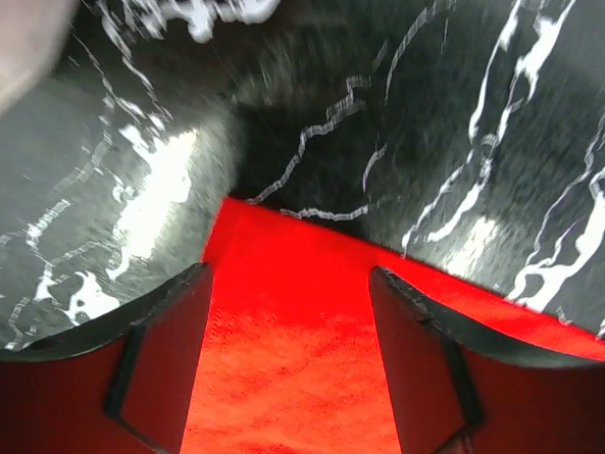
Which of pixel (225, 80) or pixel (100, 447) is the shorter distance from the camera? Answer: Pixel (100, 447).
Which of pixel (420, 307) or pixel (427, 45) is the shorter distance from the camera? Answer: Pixel (420, 307).
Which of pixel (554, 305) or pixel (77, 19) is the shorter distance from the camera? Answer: Pixel (77, 19).
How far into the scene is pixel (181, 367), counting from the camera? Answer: About 0.113 m.
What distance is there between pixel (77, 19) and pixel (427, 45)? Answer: About 0.113 m.
